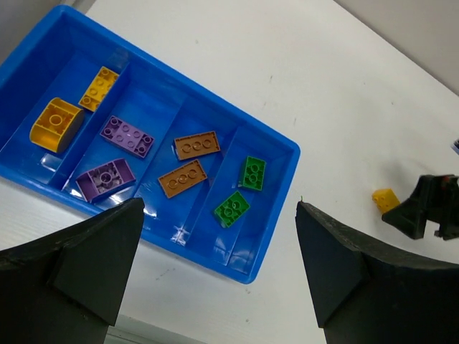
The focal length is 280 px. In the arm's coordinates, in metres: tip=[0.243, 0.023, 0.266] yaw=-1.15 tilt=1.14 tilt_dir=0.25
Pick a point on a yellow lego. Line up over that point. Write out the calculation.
Yellow lego: pixel (53, 132)
Going straight down, the gripper lands at: (157, 225)
Error right in the image ≈ -0.128 m
Error up in the image ≈ 0.098 m
Image right, in the arm's axes = (cos(yaw), sin(yaw)) = (cos(-1.15), sin(-1.15)) = (0.408, -0.913)
Image up, in the arm's axes = (-sin(yaw), cos(yaw)) = (0.913, 0.408)
Move = error right × image right + error up × image up = -0.128 × (0.408, -0.913) + 0.098 × (0.913, 0.408) = (0.037, 0.157) m
New position = tip + move = (0.243, 0.023) + (0.037, 0.157) = (0.280, 0.180) m
Distance to move = √(0.037² + 0.157²) = 0.161 m
Lined up to begin with (within 0.02 m)? 0.161 ≥ 0.02, so no
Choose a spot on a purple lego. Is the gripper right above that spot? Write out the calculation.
Purple lego: pixel (120, 132)
Going straight down, the gripper lands at: (157, 225)
Error right in the image ≈ -0.058 m
Error up in the image ≈ 0.117 m
Image right, in the arm's axes = (cos(yaw), sin(yaw)) = (cos(-1.15), sin(-1.15)) = (0.408, -0.913)
Image up, in the arm's axes = (-sin(yaw), cos(yaw)) = (0.913, 0.408)
Move = error right × image right + error up × image up = -0.058 × (0.408, -0.913) + 0.117 × (0.913, 0.408) = (0.083, 0.101) m
New position = tip + move = (0.243, 0.023) + (0.083, 0.101) = (0.326, 0.124) m
Distance to move = √(0.083² + 0.101²) = 0.131 m
Lined up (within 0.02 m)? 0.131 ≥ 0.02, so no
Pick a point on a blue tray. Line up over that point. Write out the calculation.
Blue tray: pixel (59, 57)
Going straight down, the gripper lands at: (157, 225)
Error right in the image ≈ -0.139 m
Error up in the image ≈ 0.204 m
Image right, in the arm's axes = (cos(yaw), sin(yaw)) = (cos(-1.15), sin(-1.15)) = (0.408, -0.913)
Image up, in the arm's axes = (-sin(yaw), cos(yaw)) = (0.913, 0.408)
Move = error right × image right + error up × image up = -0.139 × (0.408, -0.913) + 0.204 × (0.913, 0.408) = (0.130, 0.210) m
New position = tip + move = (0.243, 0.023) + (0.130, 0.210) = (0.373, 0.233) m
Distance to move = √(0.130² + 0.210²) = 0.247 m
Lined up to begin with (within 0.02 m)? 0.247 ≥ 0.02, so no
